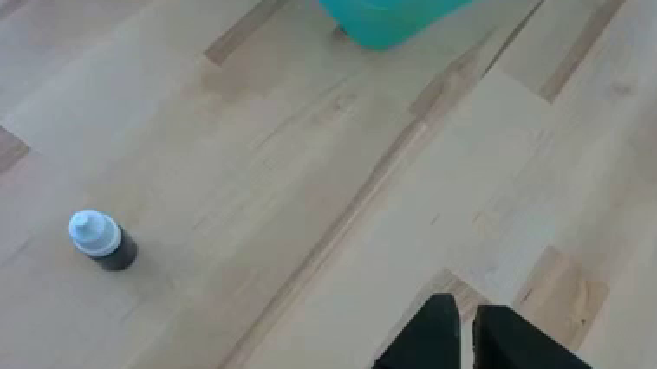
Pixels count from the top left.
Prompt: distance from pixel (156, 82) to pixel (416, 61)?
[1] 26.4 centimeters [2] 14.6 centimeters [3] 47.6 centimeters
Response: 2

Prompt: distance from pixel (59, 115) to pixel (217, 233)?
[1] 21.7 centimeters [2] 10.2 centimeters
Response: 2

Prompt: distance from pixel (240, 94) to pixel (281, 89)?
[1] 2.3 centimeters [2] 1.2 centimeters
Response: 1

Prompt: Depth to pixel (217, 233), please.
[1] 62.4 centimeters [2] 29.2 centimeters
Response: 2

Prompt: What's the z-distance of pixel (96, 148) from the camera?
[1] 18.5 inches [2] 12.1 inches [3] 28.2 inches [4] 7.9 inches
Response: 2

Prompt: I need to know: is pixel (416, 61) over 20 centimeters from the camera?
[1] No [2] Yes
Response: 2

